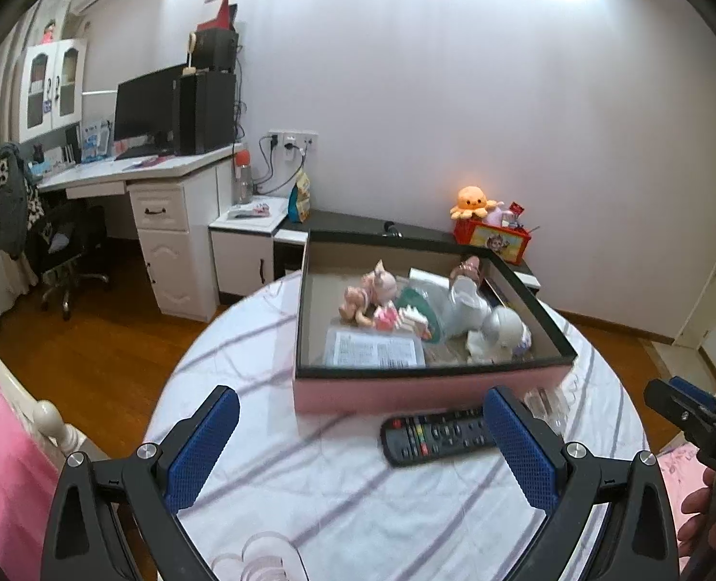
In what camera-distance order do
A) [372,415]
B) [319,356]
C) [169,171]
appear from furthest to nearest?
[169,171] > [319,356] > [372,415]

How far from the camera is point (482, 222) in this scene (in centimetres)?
120.0

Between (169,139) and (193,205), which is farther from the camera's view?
(169,139)

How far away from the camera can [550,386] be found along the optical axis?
25.7 cm

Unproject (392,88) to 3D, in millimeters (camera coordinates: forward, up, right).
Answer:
(1090, 900, 151)

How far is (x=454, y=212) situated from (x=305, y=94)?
87.7cm

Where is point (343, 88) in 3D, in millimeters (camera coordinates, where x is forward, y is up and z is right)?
(1108, 910, -63)

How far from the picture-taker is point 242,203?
130.0 centimetres

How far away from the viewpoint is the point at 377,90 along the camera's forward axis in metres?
1.100

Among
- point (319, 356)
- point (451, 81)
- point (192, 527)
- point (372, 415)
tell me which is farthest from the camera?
point (451, 81)

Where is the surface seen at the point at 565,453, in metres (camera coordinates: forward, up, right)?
(0.059, -0.046, 0.059)

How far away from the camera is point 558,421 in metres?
0.230

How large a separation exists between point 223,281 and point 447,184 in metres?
1.151

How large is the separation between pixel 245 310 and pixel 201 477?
0.885ft

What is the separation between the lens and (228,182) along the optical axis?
1.208 m

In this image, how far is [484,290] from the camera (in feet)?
1.354

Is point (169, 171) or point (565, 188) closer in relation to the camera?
point (169, 171)

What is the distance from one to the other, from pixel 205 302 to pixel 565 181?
1878 millimetres

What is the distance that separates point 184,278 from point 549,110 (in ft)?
6.094

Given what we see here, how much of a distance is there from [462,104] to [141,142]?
1.679 meters

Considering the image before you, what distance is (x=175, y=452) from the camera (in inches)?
2.44

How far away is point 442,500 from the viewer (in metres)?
0.174

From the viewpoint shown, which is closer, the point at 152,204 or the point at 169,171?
the point at 169,171
